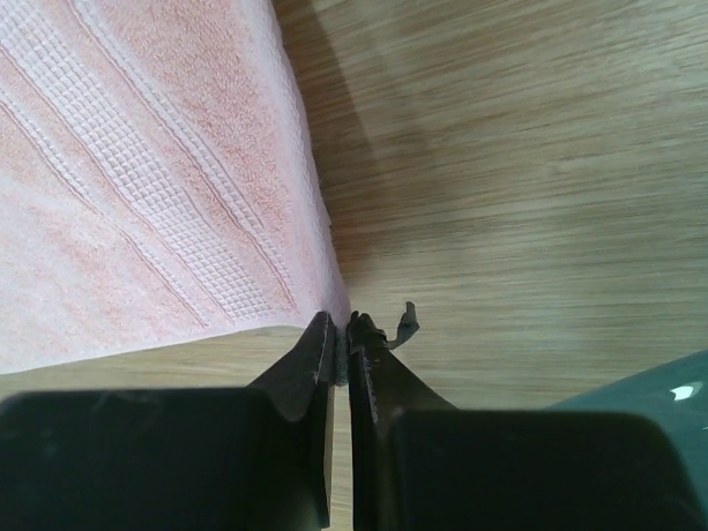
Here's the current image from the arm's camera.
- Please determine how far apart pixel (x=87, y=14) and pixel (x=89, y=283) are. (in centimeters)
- Approximately 12.6 centimeters.
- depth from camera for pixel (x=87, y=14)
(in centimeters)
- Depth: 12.6 centimeters.
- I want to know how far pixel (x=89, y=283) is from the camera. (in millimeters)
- About 210 millimeters.
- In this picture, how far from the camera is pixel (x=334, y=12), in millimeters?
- It's about 120 millimeters away.
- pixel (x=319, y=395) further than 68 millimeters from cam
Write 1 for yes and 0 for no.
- 1
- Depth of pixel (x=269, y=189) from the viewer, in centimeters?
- 14.8 centimeters from the camera.
